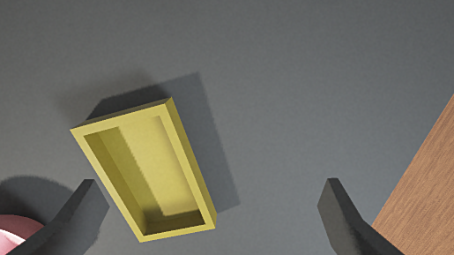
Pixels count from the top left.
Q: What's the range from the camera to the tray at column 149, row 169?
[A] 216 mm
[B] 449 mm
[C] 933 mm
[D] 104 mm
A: A
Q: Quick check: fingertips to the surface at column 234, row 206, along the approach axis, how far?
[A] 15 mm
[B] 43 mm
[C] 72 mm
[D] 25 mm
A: C
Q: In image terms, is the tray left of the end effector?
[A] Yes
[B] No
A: A
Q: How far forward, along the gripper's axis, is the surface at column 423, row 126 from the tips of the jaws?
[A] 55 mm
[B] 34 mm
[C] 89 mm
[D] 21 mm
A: C
